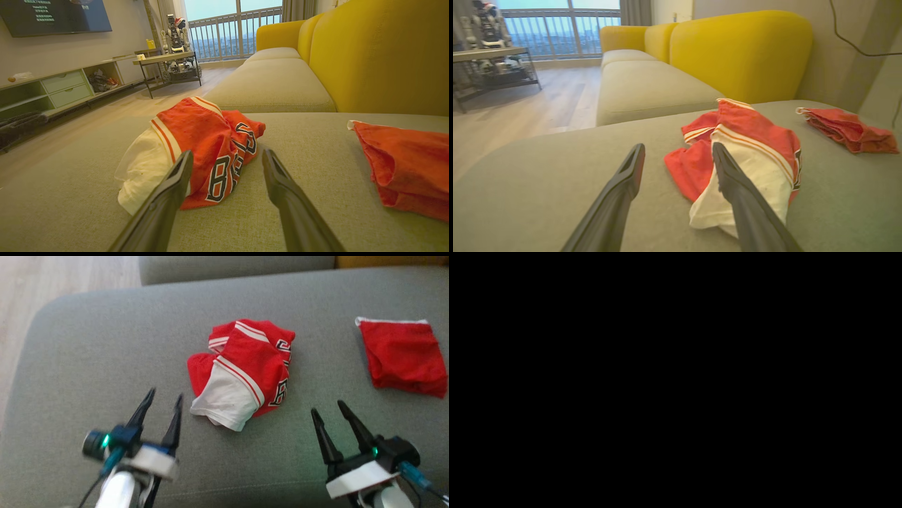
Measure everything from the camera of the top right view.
> How far is point <536, 145> located from the yellow backrest at <740, 53>? A rough figure will do.
77 cm
> How far is point <727, 227> located from point <784, 144>? A rough figure will do.
14 cm
> How far is point <816, 113> located from point <838, 167>? A rough figure will do.
14 cm
> How far is point <619, 226> located from point <622, 104>? A rough figure will do.
63 cm
> What's the difference between how far the yellow backrest at <740, 53> is and how far point <784, 144> is from the camera? A rough figure will do.
48 cm
> What's the distance to point <536, 145> from the camera position? A rough figure will do.
36 cm
